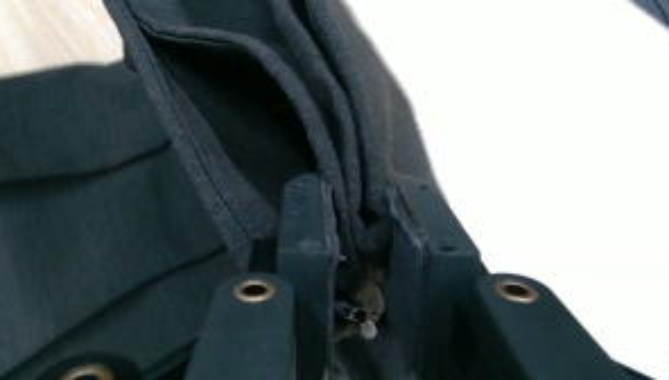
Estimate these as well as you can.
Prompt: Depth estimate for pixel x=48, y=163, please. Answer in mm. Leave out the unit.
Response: 249

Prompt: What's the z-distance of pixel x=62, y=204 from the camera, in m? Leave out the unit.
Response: 0.244

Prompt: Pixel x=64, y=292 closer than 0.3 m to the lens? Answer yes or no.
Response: yes

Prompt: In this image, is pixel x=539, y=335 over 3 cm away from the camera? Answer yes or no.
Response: yes

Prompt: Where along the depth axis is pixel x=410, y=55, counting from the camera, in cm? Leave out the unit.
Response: 34.4

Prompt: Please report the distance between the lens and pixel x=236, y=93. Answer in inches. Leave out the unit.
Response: 5.9

